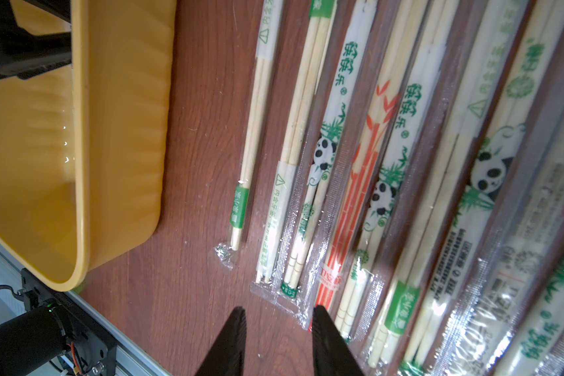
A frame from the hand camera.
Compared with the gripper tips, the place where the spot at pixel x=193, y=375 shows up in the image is lower.
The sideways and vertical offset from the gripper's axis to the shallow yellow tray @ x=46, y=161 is 23 centimetres to the left and 2 centimetres up.
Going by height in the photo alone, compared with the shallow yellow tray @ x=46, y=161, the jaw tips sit lower.
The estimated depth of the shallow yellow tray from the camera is 21 centimetres.
